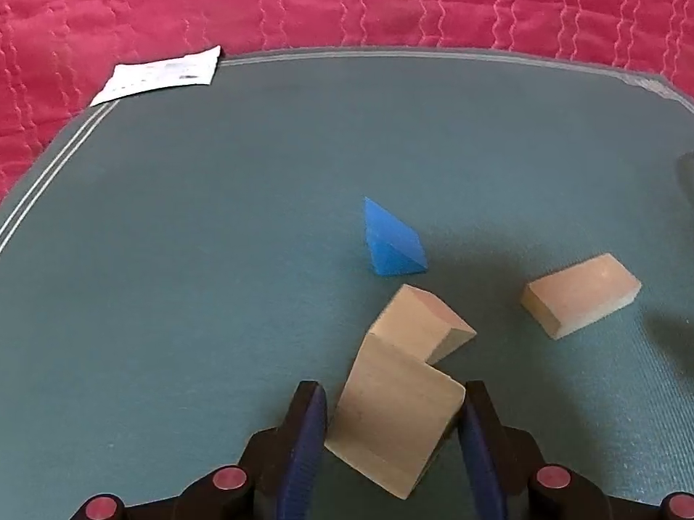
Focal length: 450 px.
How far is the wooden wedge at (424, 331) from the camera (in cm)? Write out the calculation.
Actual size ≈ 3.3 cm
Edge pixels: (388, 304), (451, 352)
Size in pixels = sqrt((451 - 388)^2 + (352 - 304)^2) = 79 px
Depth = focal length * actual size / size in pixels = 450 * 3.3 / 79 = 18.8 cm
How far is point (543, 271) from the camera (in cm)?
22.6
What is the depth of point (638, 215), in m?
0.273
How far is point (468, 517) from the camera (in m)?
0.135
